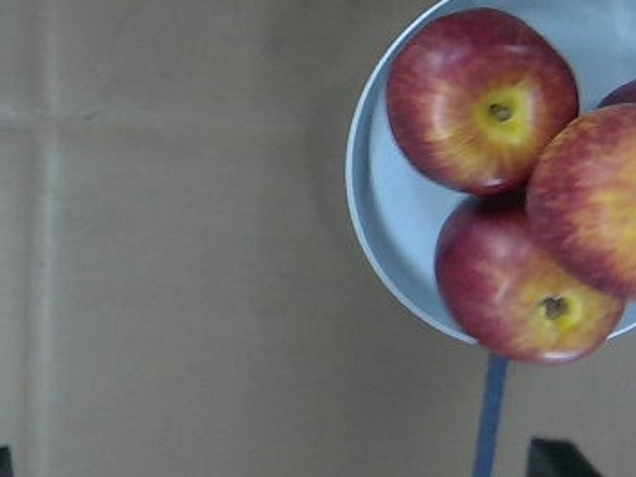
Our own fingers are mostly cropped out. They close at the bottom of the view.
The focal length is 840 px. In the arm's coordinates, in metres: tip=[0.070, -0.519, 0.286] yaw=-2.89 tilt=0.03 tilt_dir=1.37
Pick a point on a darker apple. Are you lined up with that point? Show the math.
Darker apple: pixel (506, 288)
Where the gripper would land: (237, 212)
Error right in the picture ≈ 0.111 m
Error up in the picture ≈ -0.021 m
Picture right, in the arm's axes = (cos(yaw), sin(yaw)) = (cos(-2.89), sin(-2.89)) = (-0.969, -0.249)
Picture up, in the arm's axes = (-sin(yaw), cos(yaw)) = (0.249, -0.969)
Move = error right × picture right + error up × picture up = 0.111 × (-0.969, -0.249) + (-0.021) × (0.249, -0.969) = (-0.113, -0.007) m
New position = tip + move = (0.070, -0.519) + (-0.113, -0.007) = (-0.043, -0.526) m
Distance to move = √((-0.113)² + (-0.007)²) = 0.113 m
Lined up (within 0.02 m)? 0.113 ≥ 0.02, so no
